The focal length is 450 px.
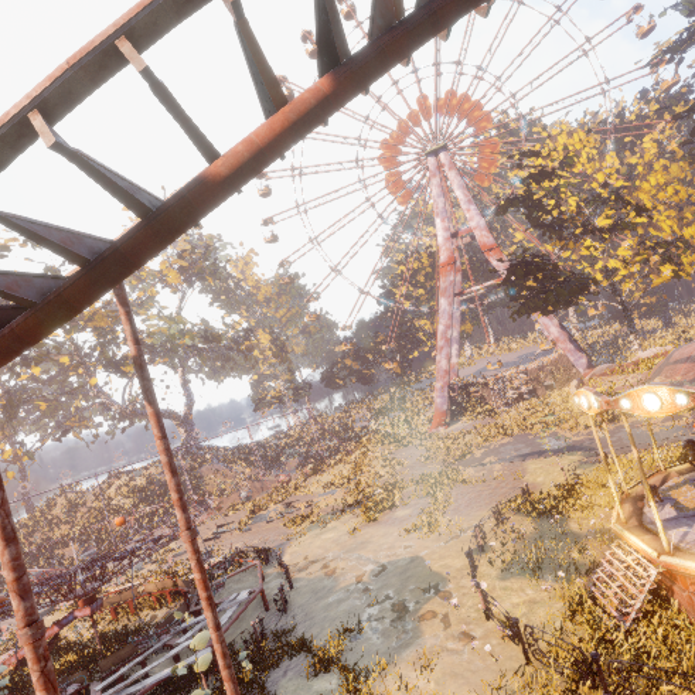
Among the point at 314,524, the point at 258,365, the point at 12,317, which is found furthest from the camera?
the point at 258,365

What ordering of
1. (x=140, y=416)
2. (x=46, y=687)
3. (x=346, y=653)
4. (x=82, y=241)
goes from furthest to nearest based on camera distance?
(x=140, y=416) → (x=346, y=653) → (x=82, y=241) → (x=46, y=687)

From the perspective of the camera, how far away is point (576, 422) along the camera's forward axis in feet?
98.4

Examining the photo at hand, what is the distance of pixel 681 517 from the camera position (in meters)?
10.9

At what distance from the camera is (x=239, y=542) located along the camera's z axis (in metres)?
25.8

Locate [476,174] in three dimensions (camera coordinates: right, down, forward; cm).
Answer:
(1378, -1821, 4763)

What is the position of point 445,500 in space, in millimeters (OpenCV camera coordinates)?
(4681, 7272, 21053)

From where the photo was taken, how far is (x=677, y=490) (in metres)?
12.4

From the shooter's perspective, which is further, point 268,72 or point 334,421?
point 334,421

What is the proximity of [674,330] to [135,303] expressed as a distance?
61996 mm

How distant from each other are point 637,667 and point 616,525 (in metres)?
3.38

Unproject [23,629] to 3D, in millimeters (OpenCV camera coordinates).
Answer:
(-2893, 2537, 4196)

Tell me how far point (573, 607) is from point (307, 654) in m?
7.37

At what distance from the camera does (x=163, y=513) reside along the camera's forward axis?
41889mm

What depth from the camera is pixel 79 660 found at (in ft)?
54.2

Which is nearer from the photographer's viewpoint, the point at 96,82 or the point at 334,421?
the point at 96,82

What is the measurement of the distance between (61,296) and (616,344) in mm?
65440

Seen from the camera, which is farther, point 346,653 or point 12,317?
point 346,653

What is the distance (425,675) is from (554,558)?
19.5 ft

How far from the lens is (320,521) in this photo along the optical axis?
2516 cm

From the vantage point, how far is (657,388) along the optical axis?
28.1ft

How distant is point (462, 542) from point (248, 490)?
1117 inches

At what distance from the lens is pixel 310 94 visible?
16.1 ft
